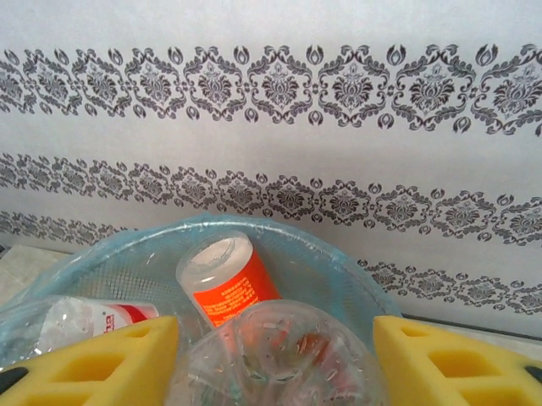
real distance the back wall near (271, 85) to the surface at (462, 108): 15 cm
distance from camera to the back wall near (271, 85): 28 cm
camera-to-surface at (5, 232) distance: 63 cm
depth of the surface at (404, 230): 37 cm
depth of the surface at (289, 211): 39 cm
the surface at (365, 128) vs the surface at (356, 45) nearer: The surface at (356, 45)
